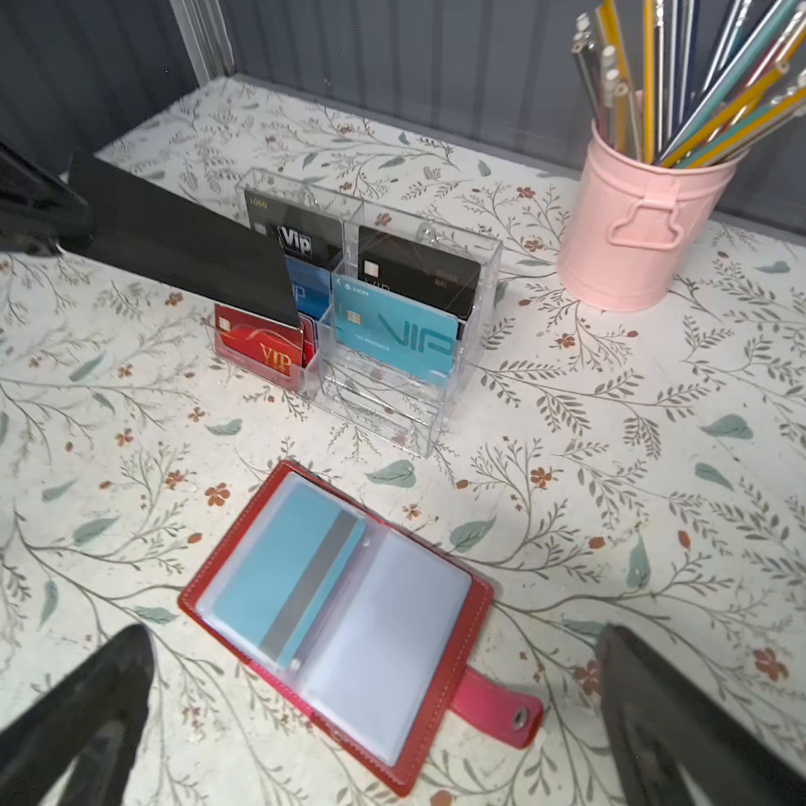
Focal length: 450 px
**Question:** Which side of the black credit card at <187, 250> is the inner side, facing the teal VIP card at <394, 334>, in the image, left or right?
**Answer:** Right.

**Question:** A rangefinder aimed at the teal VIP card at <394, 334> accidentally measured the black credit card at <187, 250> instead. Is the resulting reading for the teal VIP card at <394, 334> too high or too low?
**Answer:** Too low.

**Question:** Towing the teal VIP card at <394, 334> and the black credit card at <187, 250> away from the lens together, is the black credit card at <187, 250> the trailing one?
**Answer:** Yes.

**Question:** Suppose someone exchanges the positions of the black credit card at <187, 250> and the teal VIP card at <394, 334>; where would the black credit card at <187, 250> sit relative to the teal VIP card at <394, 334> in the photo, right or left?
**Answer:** Right.

